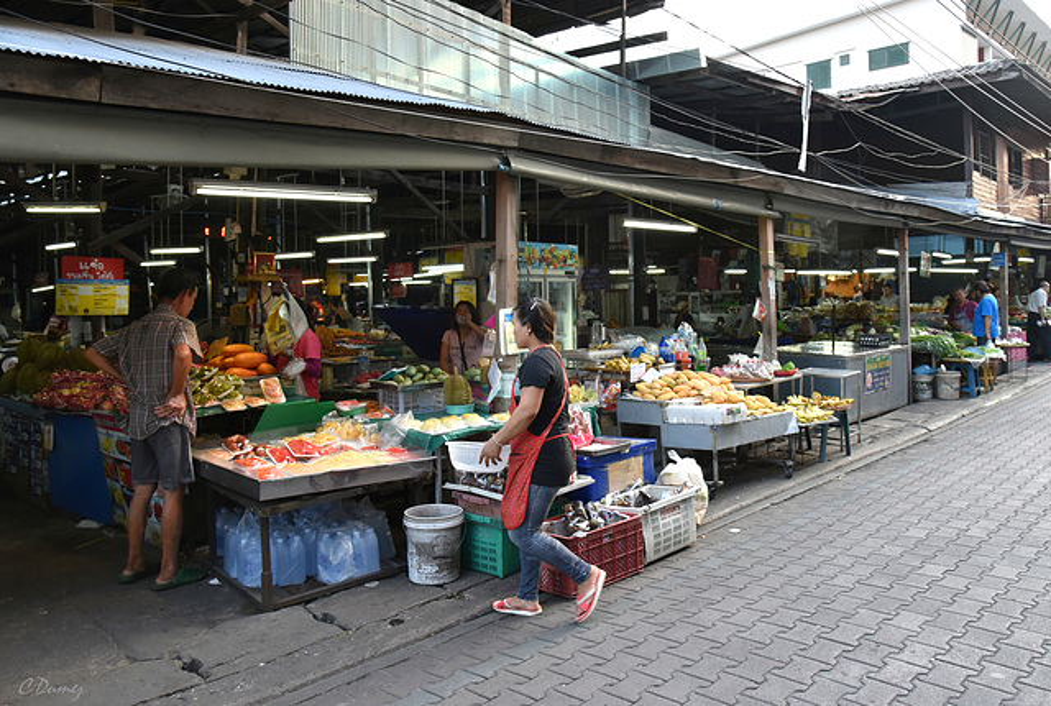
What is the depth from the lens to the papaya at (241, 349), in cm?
768.8
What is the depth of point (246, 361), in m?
7.59
